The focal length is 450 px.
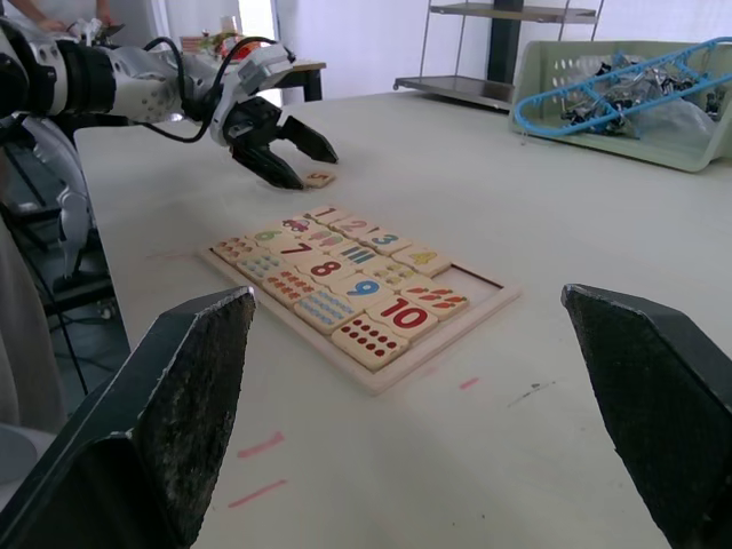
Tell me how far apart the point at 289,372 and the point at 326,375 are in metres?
0.019

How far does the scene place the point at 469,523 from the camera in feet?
0.507

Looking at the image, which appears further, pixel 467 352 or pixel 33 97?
pixel 33 97

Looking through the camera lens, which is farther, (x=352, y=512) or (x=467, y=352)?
(x=467, y=352)

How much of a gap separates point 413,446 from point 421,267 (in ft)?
0.459

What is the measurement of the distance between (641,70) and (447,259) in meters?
0.487

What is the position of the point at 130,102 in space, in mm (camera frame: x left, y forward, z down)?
(227, 428, -166)

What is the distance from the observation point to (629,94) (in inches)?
22.24

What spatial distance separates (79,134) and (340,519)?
772 millimetres

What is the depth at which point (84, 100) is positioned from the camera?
39.8 centimetres

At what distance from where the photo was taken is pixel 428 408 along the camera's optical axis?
0.200 m

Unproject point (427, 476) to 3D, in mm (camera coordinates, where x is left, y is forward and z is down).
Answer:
(-24, 171, 78)

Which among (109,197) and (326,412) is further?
(109,197)

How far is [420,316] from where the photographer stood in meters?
0.254

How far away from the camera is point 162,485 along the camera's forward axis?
2.37 inches

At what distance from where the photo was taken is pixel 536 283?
0.286m

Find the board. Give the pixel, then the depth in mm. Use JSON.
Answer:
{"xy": [343, 302], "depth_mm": 267}

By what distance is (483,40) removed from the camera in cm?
103.3
